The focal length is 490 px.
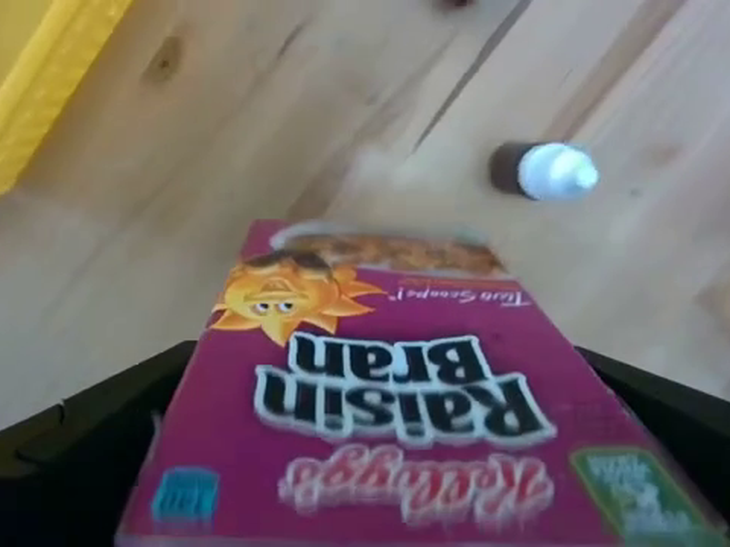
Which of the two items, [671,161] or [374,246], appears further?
[671,161]

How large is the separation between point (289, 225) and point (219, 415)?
0.283 ft

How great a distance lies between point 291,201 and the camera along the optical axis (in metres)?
0.174

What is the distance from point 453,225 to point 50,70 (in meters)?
0.134

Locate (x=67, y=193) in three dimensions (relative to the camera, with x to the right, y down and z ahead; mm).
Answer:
(-101, -27, 161)

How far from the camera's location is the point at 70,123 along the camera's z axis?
0.510 ft

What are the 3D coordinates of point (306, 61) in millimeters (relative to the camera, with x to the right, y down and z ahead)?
(-20, -70, 162)

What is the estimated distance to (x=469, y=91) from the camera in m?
0.174

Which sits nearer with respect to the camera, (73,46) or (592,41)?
(73,46)

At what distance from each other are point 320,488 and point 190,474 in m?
0.017

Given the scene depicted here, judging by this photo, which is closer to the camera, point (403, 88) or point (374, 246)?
point (374, 246)

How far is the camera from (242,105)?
16.3 centimetres

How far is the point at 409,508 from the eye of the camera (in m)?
0.063

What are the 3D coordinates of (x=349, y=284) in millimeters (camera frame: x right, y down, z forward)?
(-4, 3, 119)

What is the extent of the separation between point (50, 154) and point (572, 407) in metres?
0.169

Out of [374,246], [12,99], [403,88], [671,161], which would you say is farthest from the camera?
[671,161]

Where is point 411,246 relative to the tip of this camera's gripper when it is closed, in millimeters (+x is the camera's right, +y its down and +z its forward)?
(9, -28, 35)

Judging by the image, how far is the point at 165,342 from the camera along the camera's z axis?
0.180 meters

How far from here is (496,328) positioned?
104 mm

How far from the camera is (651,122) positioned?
187mm

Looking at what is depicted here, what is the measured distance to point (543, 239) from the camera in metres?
0.193

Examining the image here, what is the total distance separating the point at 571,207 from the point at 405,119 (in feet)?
0.238

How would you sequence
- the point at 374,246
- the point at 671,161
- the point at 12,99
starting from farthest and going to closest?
1. the point at 671,161
2. the point at 374,246
3. the point at 12,99

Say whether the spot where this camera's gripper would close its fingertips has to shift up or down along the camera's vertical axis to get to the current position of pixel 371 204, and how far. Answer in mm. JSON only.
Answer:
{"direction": "up", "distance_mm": 45}

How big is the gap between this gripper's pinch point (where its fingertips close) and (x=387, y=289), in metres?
0.018

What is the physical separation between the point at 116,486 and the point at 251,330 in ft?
0.120

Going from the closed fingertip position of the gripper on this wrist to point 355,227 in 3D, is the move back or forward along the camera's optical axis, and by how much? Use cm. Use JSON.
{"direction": "forward", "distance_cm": 7.0}
